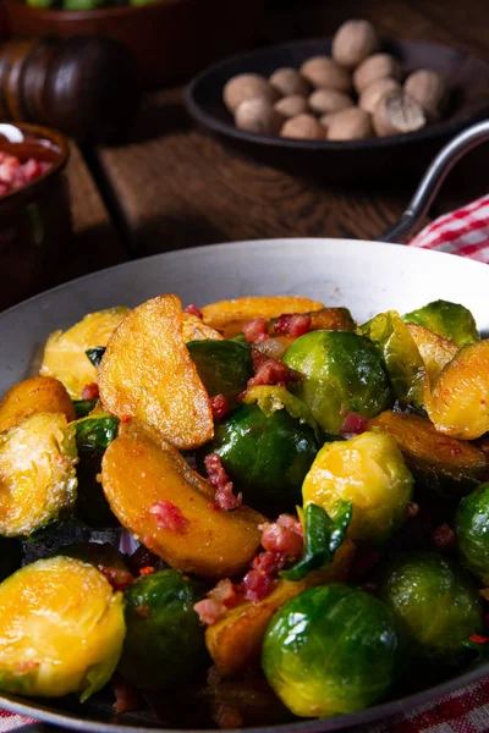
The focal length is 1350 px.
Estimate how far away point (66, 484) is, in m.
0.383
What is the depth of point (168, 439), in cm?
40.1
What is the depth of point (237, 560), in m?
0.369
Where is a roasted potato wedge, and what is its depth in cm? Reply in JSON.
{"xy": [175, 507], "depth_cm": 37.4}
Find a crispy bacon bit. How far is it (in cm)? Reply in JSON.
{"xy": [221, 484], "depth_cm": 39.0}
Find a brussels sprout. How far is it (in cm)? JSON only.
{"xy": [330, 651], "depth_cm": 34.1}
